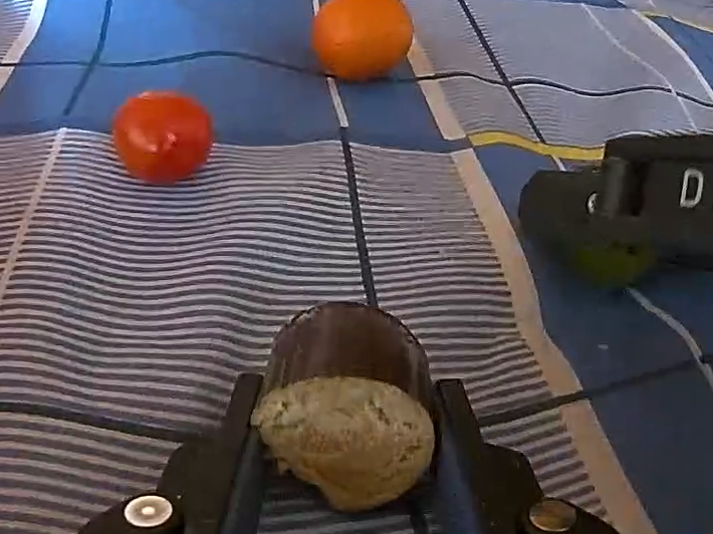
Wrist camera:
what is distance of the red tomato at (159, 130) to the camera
6.5 in.
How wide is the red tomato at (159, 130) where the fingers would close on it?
1.1 in.
